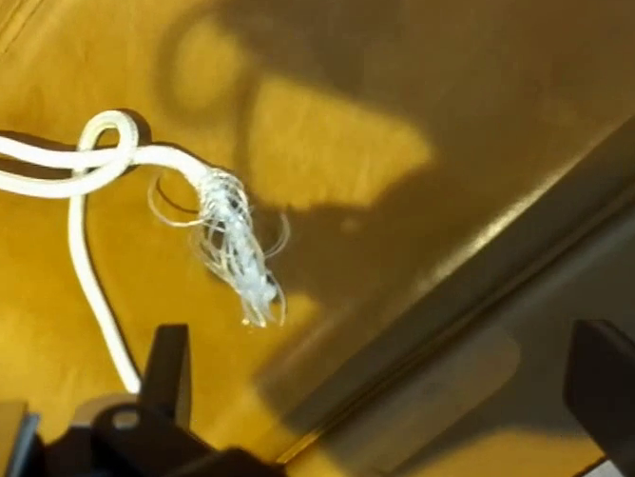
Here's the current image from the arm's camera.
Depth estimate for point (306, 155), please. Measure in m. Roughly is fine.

~0.27 m

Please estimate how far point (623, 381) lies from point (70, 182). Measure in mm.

~216 mm

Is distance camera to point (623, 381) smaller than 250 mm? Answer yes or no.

Yes

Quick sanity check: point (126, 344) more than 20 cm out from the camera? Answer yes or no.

Yes

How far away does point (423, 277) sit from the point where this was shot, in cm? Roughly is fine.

~28 cm

